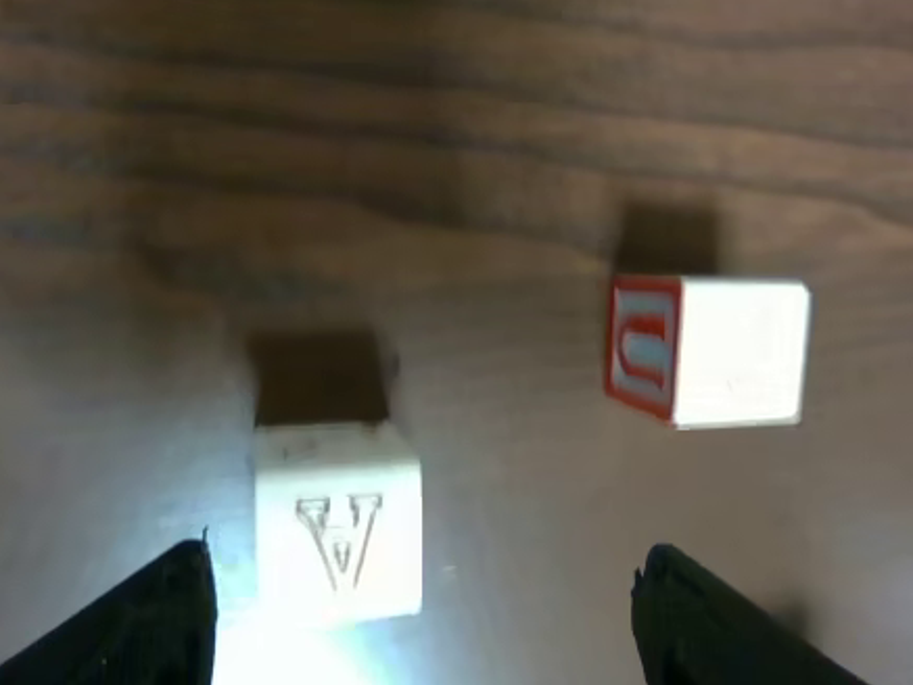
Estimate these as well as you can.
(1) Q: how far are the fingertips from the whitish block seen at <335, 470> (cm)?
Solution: 3.1
